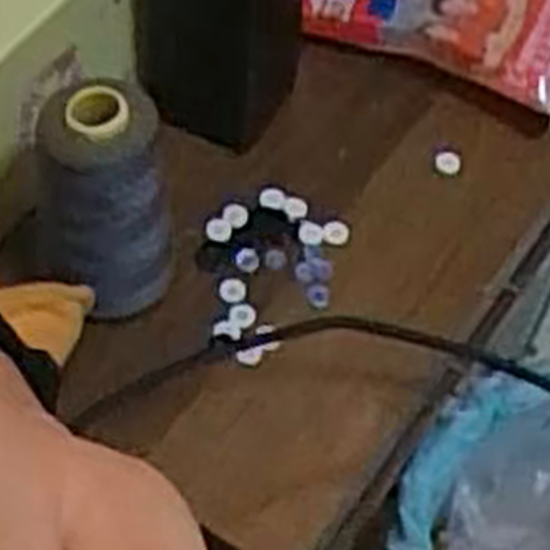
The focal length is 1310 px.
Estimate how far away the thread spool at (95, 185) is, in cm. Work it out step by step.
Edges: (106, 78), (106, 321)
Actual span ≈ 9.6 cm
Apparent span = 321 − 78 = 243 px
Distance from the camera = focal length × actual span / apparent span = 1310 × 9.6 / 243 = 51.8 cm
